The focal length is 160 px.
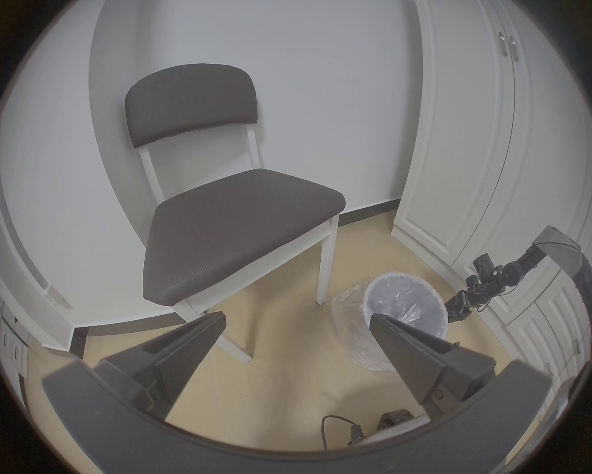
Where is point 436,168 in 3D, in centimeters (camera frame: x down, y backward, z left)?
(-29.8, -51.1, -60.6)

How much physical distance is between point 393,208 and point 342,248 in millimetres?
659

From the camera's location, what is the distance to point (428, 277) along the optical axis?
63.7cm

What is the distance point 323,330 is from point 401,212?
28.34 inches

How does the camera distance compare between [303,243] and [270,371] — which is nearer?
[303,243]

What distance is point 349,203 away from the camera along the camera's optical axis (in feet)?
2.98

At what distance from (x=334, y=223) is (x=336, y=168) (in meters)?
0.50

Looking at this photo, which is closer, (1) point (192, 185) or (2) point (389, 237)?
(1) point (192, 185)

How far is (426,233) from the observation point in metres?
0.66

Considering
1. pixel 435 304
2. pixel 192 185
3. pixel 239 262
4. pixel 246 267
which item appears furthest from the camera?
pixel 192 185

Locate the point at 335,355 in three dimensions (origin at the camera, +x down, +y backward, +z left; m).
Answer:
(0.380, -0.437, -0.129)

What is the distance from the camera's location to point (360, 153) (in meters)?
0.74

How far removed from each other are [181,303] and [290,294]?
0.49 meters

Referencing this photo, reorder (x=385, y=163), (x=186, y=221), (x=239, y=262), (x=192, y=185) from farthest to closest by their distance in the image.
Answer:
(x=385, y=163) → (x=192, y=185) → (x=186, y=221) → (x=239, y=262)

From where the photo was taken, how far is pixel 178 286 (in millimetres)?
160

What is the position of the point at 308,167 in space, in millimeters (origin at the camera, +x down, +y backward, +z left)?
(-316, -678, -55)

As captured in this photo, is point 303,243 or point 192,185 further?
point 192,185

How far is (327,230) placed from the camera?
0.35 m

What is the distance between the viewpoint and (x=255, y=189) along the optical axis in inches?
14.39

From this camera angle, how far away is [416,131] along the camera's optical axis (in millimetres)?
782

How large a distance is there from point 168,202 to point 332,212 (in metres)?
0.42

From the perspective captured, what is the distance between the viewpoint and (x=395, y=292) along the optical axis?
1.302 ft

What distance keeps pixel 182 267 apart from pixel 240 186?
27.0 cm
